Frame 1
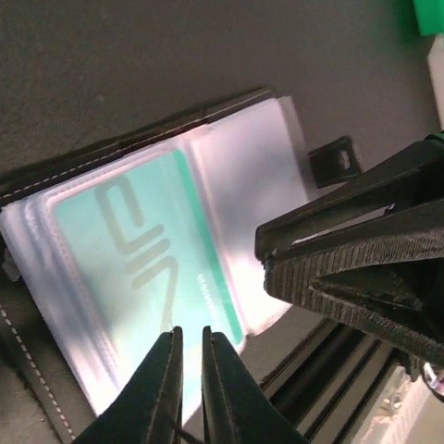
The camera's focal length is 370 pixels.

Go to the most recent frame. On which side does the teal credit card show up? Left.
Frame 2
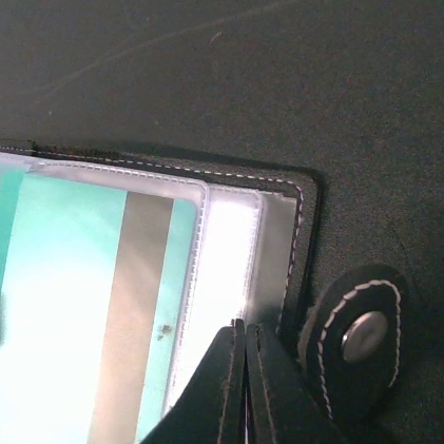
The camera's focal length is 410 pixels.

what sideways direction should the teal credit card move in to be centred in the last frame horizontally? Right.
